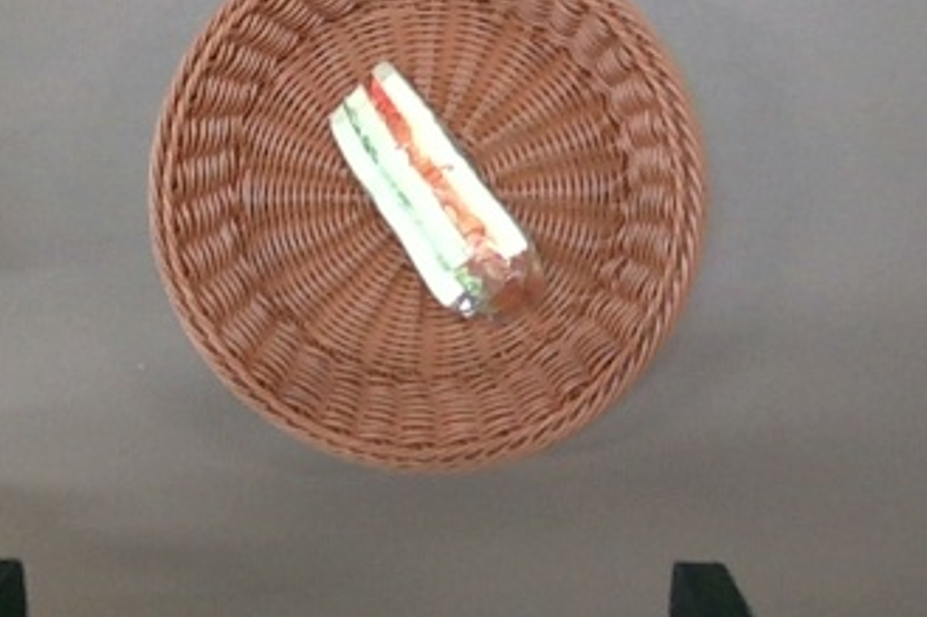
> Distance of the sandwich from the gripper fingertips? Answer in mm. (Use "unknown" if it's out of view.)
390
